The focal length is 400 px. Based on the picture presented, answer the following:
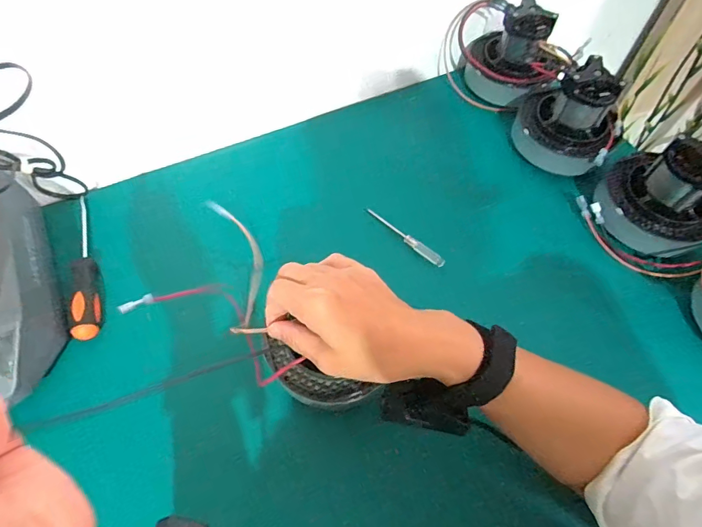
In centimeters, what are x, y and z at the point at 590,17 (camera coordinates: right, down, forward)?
(39.9, -40.9, 67.5)

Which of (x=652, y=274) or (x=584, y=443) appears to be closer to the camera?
(x=584, y=443)

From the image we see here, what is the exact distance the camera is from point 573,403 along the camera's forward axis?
0.943ft

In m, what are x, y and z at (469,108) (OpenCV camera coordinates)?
(0.175, -0.227, 0.597)

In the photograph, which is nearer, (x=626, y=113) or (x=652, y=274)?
(x=652, y=274)

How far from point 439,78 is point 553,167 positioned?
8.75 inches

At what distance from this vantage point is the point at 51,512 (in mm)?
177

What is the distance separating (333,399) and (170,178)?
35.0 centimetres

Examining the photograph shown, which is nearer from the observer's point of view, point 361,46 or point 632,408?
point 632,408

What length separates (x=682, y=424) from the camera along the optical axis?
274 millimetres

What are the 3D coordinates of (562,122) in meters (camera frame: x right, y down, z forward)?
(0.263, -0.173, 0.498)

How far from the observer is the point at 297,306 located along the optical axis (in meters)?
0.27

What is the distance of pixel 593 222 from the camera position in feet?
1.55

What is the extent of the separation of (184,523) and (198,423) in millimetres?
195

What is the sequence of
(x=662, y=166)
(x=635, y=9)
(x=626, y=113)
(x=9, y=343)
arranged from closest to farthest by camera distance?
(x=9, y=343) → (x=662, y=166) → (x=635, y=9) → (x=626, y=113)

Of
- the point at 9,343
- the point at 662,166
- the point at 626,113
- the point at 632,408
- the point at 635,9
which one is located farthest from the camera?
the point at 626,113

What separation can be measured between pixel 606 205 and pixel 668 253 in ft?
0.28

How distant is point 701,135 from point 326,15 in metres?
1.00

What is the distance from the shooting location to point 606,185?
1.548 ft

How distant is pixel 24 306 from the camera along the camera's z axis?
354mm

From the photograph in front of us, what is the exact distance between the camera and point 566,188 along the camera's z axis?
1.677 feet

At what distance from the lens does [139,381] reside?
0.39 meters

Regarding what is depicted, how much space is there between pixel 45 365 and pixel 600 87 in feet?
2.10
